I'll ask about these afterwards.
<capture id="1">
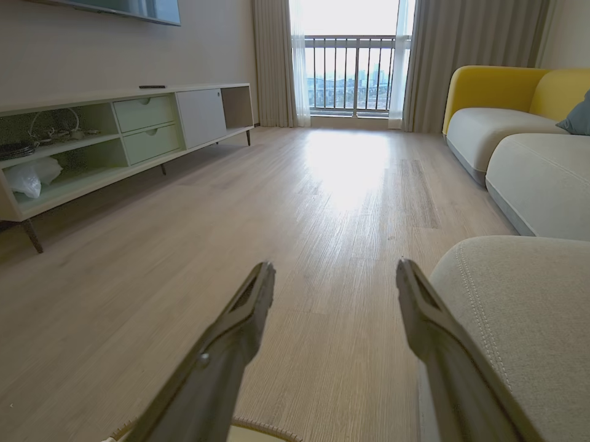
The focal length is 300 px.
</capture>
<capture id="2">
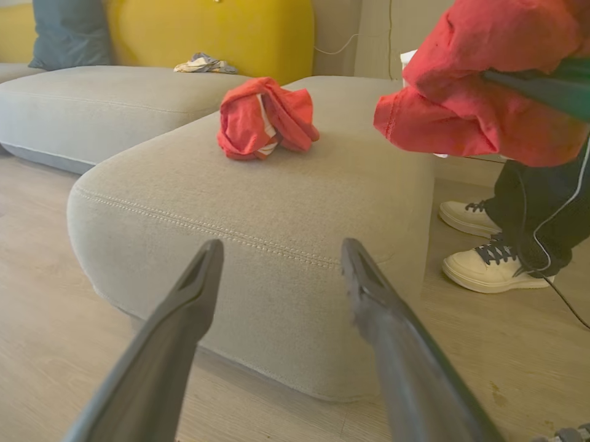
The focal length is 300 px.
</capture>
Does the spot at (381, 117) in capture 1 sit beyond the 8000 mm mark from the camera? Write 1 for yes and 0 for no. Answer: 0
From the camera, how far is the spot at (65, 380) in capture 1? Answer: 702 mm
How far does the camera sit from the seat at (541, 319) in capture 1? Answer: 289 mm
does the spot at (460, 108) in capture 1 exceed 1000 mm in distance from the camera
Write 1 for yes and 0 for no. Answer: 1
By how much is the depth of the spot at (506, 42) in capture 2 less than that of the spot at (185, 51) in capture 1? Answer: 2172 mm
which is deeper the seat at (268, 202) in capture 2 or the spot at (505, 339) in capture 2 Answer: The spot at (505, 339) in capture 2
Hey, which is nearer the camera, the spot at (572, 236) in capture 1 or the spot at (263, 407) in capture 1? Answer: The spot at (263, 407) in capture 1
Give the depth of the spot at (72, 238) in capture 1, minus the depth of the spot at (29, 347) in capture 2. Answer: 729 mm
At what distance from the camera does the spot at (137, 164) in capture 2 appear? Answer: 475 mm
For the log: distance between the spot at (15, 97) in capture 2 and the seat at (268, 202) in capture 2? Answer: 1298 mm
